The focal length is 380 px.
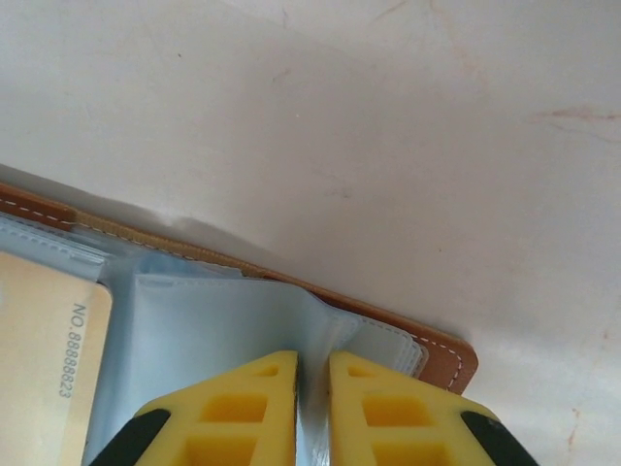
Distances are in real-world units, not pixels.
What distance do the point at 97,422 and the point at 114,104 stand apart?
0.241ft

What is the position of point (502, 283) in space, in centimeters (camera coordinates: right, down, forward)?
(4.7, 1.2, 9.2)

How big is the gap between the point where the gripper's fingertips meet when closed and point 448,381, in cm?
3.4

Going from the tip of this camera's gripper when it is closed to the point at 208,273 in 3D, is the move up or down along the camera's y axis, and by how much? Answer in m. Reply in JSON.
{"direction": "up", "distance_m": 0.025}

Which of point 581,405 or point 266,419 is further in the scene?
point 581,405

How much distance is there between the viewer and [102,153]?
83mm

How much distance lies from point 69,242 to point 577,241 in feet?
0.37

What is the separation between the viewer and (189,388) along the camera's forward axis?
7.1 centimetres

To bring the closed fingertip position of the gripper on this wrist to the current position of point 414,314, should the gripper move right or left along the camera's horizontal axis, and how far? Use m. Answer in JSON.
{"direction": "right", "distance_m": 0.025}

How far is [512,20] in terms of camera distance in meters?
0.07

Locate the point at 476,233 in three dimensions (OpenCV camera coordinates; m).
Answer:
(0.039, 0.000, 0.088)

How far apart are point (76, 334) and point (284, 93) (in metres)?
0.07

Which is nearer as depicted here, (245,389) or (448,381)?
(245,389)

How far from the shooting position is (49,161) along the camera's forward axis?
8.3 cm

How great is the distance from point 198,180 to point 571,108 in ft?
0.27

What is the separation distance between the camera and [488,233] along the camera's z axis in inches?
3.46

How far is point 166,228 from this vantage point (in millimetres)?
88

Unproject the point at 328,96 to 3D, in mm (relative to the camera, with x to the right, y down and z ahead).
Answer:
(4, -28, 79)

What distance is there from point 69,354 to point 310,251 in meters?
0.06

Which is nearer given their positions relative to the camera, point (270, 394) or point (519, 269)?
point (270, 394)

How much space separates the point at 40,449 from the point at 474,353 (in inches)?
4.22

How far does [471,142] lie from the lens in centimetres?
8.1

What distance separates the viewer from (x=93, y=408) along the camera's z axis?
8.7 cm

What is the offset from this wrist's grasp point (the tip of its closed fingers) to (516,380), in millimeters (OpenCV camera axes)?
(54, 5, 6)

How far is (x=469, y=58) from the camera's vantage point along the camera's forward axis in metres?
0.08
